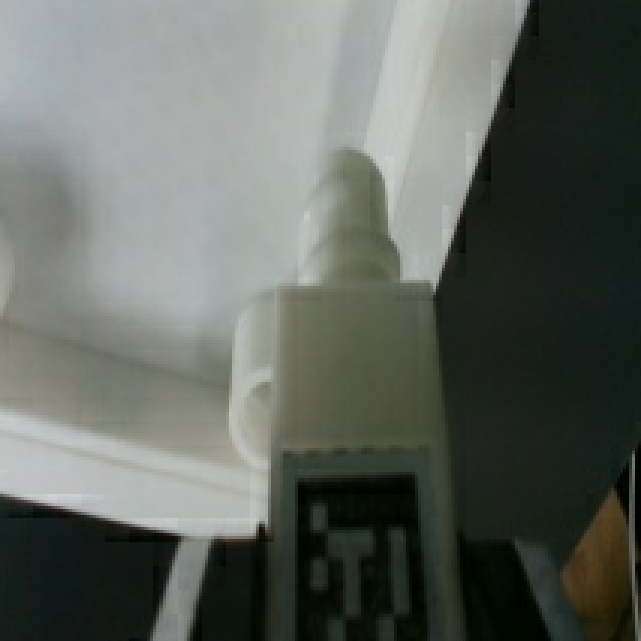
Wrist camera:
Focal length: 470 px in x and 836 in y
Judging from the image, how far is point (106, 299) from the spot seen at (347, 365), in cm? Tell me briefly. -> They're about 13.7 cm apart.
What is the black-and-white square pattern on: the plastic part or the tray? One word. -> Part
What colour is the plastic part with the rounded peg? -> Off-white
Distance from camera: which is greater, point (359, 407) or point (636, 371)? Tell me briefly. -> Point (636, 371) lies farther out.
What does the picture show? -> A close-up of an off-white plastic part with a rounded peg and a black-and-white tag, in front of a pale raised-edge surface with dark areas around it.
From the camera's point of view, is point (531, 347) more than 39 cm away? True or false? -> false
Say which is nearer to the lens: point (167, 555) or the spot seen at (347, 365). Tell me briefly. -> The closer one is the spot seen at (347, 365).
